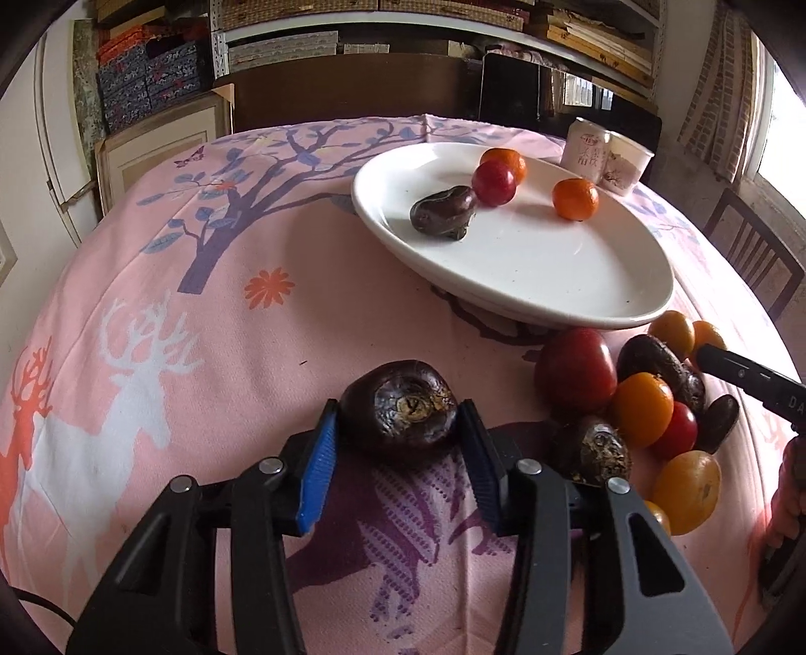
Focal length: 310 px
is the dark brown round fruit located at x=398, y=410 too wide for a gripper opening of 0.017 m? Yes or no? Yes
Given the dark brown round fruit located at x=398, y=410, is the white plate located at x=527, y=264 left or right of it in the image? right
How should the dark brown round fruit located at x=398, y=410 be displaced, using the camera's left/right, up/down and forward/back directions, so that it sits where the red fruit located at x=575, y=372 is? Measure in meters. 0.072 to the right, 0.011 up and 0.003 forward
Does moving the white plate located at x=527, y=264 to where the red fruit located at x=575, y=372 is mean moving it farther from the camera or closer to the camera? closer
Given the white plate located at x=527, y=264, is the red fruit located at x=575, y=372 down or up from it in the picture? down
